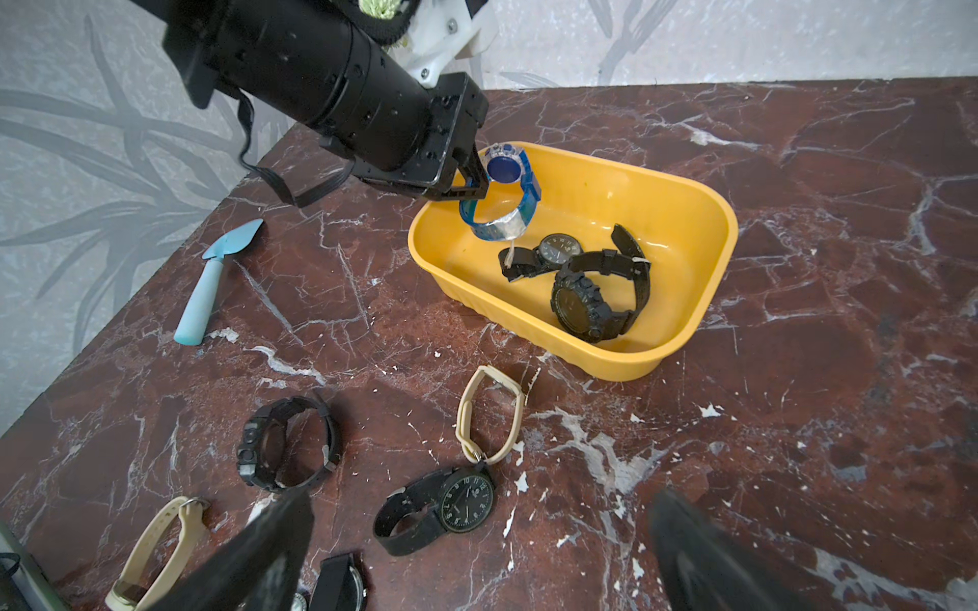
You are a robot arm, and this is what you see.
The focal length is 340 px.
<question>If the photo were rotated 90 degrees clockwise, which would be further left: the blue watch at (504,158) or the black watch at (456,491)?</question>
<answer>The black watch</answer>
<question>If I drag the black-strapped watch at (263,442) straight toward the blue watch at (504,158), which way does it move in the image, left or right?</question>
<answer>Right</answer>
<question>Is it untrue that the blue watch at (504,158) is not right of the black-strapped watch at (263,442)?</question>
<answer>Yes</answer>
